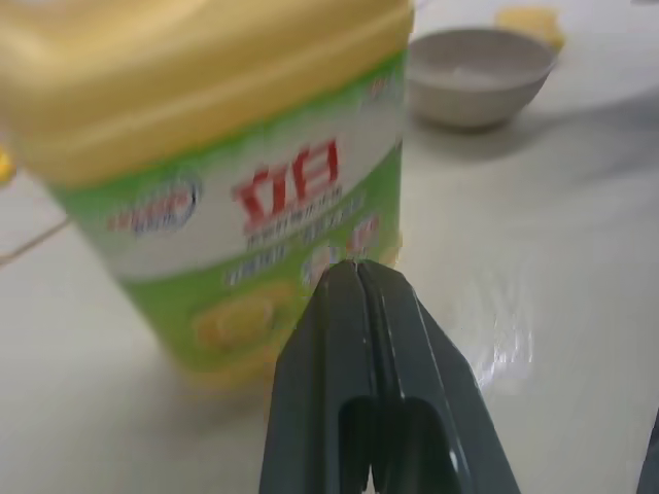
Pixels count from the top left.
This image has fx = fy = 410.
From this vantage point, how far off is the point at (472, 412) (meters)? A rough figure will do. 0.06
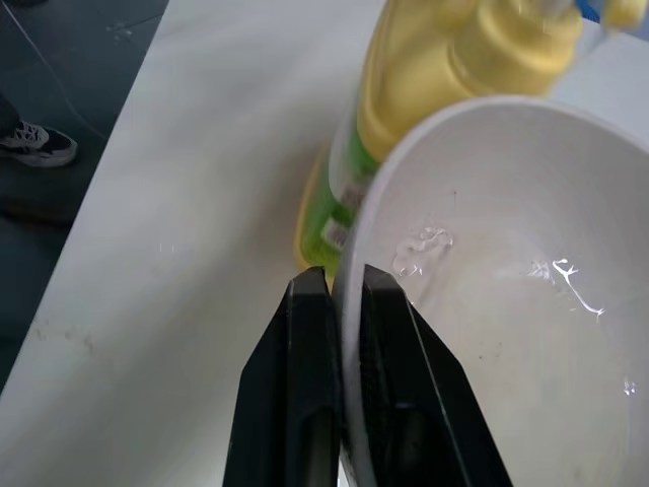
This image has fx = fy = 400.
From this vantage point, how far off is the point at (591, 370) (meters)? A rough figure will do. 0.14
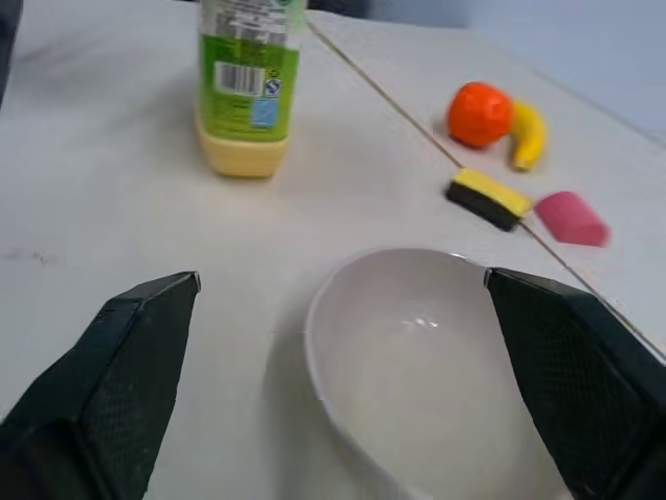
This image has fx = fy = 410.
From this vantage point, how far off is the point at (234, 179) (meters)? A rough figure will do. 0.31
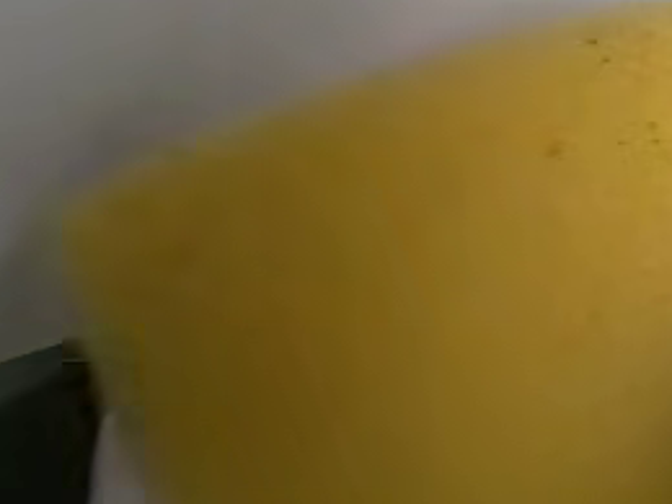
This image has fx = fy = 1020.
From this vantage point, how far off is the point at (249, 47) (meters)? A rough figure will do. 0.11
